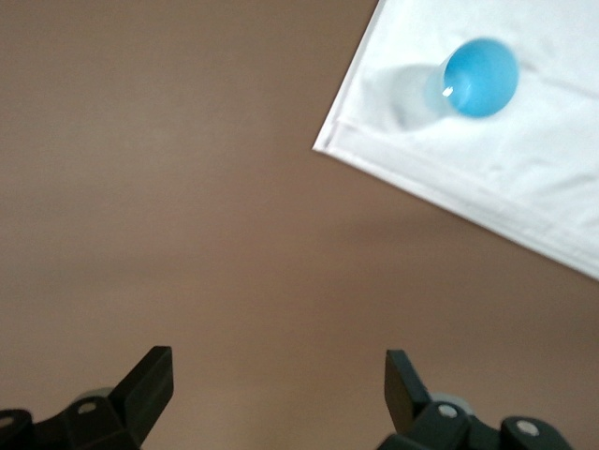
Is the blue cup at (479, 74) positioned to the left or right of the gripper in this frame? right
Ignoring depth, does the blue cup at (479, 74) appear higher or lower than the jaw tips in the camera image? higher
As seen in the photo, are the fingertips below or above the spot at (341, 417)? above
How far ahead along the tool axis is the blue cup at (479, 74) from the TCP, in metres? about 0.266 m
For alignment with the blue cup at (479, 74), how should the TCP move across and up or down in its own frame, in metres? 0.212 m to the right, then 0.216 m up
